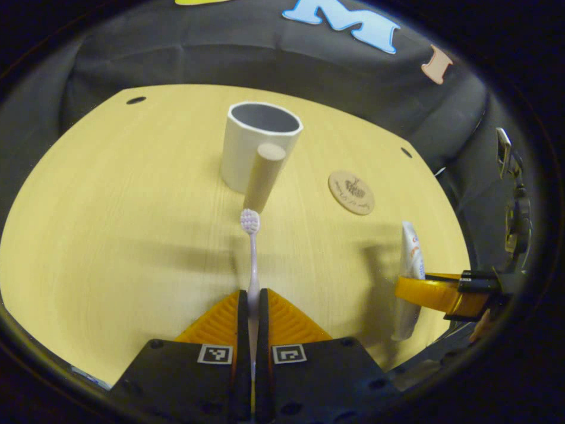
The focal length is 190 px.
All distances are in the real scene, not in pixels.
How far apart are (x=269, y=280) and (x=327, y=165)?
0.23 metres

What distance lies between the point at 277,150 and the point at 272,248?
4.33 inches

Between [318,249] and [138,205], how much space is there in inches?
8.24

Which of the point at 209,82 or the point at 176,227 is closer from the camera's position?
the point at 176,227

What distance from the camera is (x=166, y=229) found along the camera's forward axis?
0.16m

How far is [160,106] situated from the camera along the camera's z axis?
0.28 m

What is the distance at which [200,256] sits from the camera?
16.1 centimetres

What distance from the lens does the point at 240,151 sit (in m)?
0.17

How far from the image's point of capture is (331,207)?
0.824 ft

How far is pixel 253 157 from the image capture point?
0.17 meters

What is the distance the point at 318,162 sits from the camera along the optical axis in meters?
0.30

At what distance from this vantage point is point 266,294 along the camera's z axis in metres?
0.13

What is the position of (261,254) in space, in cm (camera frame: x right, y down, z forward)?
(-2.0, 4.8, 18.3)

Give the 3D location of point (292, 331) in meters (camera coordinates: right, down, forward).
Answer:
(0.008, 0.071, 0.083)

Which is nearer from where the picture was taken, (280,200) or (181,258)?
(181,258)

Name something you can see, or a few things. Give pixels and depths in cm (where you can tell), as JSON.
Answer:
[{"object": "toothbrush", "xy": [251, 247]}, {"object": "cup", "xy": [253, 145]}, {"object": "pale yellow wooden desktop", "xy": [105, 235], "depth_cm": 13.2}]

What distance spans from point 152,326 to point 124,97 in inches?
23.20

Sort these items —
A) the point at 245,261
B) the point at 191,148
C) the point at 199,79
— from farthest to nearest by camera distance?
1. the point at 199,79
2. the point at 191,148
3. the point at 245,261
